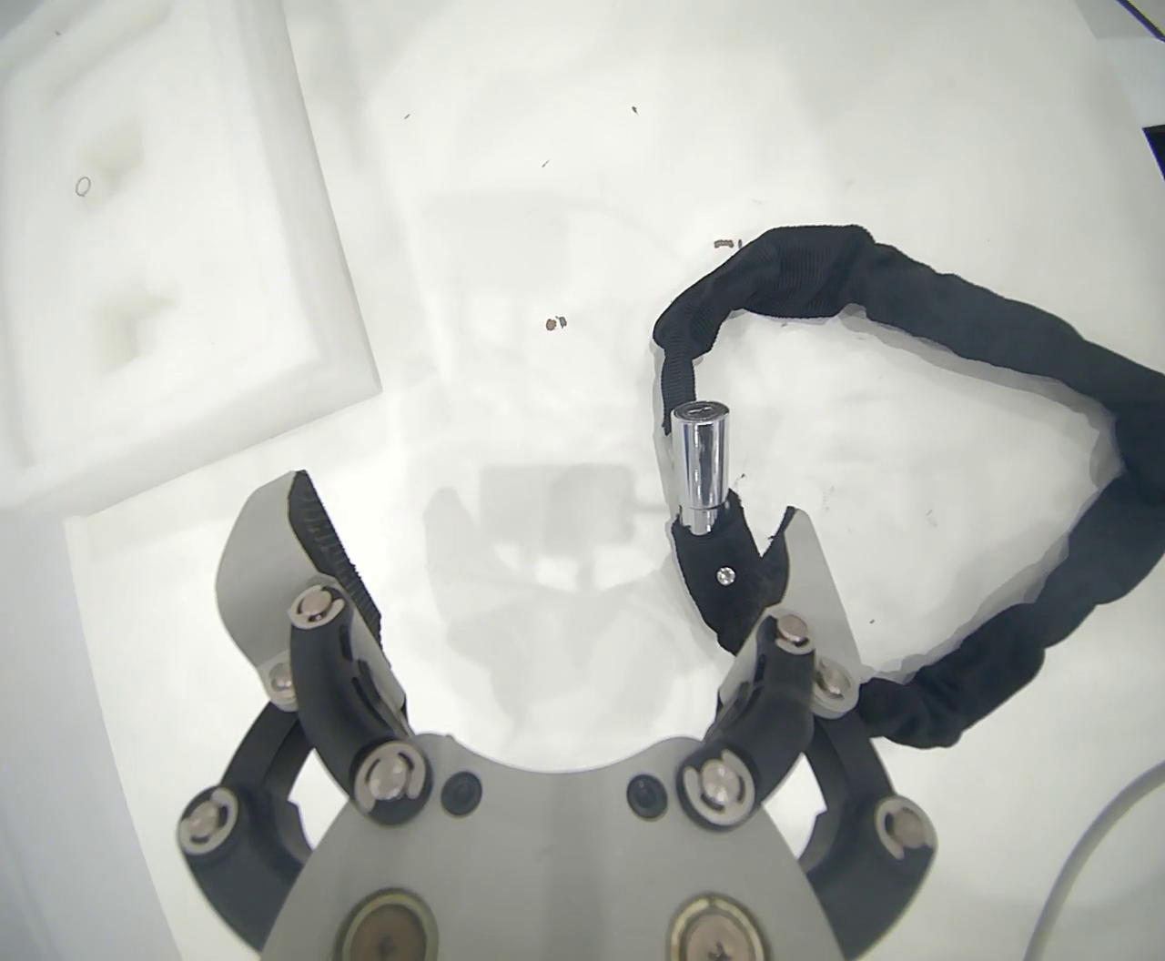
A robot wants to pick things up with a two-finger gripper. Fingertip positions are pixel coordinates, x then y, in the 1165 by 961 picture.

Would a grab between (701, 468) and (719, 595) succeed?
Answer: No

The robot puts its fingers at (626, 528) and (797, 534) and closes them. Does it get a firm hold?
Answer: Yes

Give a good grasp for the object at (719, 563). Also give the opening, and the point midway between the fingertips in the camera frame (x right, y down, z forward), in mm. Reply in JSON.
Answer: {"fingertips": [[646, 537], [774, 523]], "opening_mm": 50, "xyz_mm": [60, 17, 171]}

